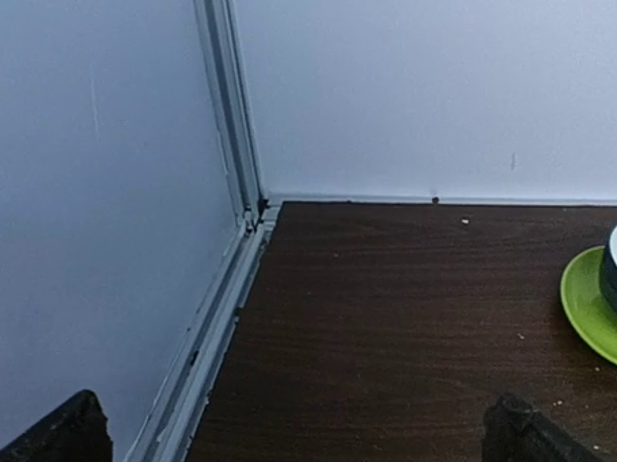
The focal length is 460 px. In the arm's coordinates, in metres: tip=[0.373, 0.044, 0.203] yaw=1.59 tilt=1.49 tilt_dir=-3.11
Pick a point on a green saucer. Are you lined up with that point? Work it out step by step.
Green saucer: at (593, 317)
Spot straight below the gripper: below the image
Offset right in the image: about 0.223 m
Offset up in the image: about 0.161 m
Image right, in the arm's axes = (cos(yaw), sin(yaw)) = (cos(1.59), sin(1.59)) = (-0.019, 1.000)
Image up, in the arm's axes = (-sin(yaw), cos(yaw)) = (-1.000, -0.019)
Move = offset right * image right + offset up * image up = 0.223 * (-0.019, 1.000) + 0.161 * (-1.000, -0.019) = (-0.165, 0.220) m
New position = tip + move = (0.373, 0.044) + (-0.165, 0.220) = (0.208, 0.264) m
Distance to move = sqrt((-0.165)^2 + 0.220^2) = 0.275 m
Lined up (within 0.02 m)? 0.275 >= 0.02, so no
